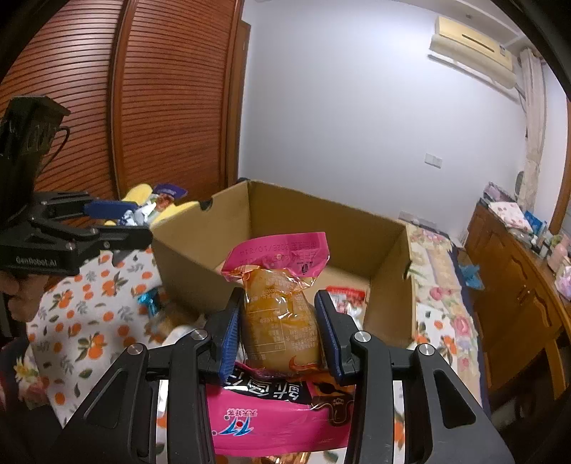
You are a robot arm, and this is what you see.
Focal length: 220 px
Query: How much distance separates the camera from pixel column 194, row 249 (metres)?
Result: About 0.318 metres
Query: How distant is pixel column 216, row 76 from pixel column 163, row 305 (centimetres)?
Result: About 119.0 centimetres
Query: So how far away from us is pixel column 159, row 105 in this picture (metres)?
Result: About 0.722 metres
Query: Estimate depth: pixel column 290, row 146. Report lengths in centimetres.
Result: About 204.4 centimetres
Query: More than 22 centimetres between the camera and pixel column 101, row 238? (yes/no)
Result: No
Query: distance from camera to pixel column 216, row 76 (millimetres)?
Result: About 934 millimetres
